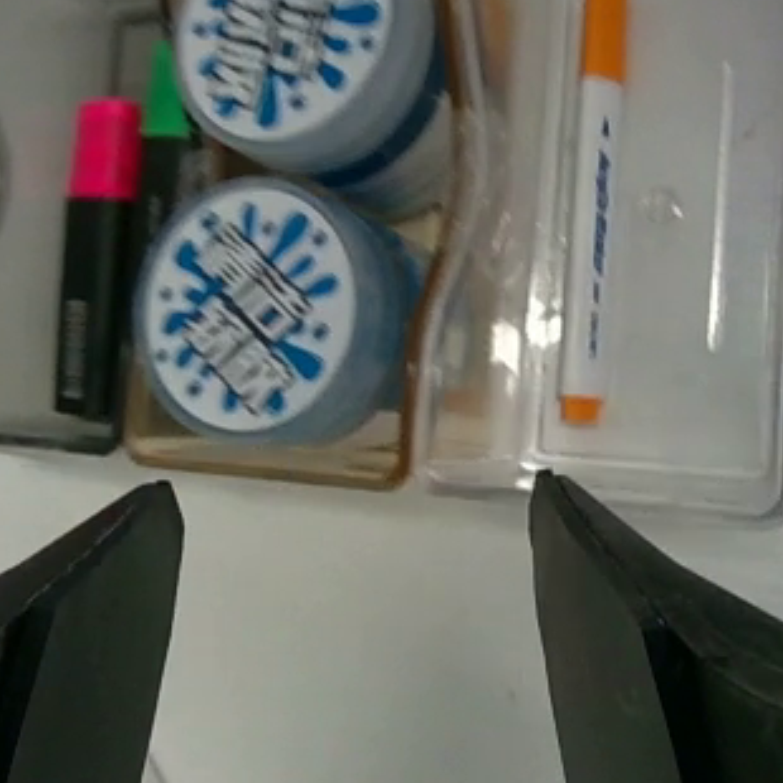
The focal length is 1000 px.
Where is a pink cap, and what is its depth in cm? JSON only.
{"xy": [107, 173], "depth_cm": 32.6}
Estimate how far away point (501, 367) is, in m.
0.28
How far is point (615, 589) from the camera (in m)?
0.10
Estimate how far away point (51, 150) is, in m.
0.33
